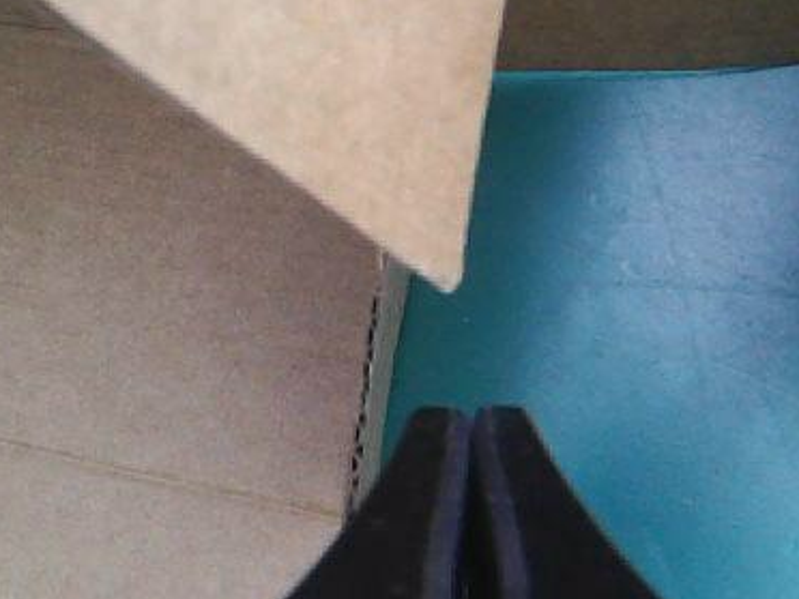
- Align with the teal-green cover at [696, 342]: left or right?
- Right
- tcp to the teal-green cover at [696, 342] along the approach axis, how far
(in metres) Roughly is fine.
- ~0.10m
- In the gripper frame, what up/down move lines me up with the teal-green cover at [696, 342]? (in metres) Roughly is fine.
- Down: 0.03m
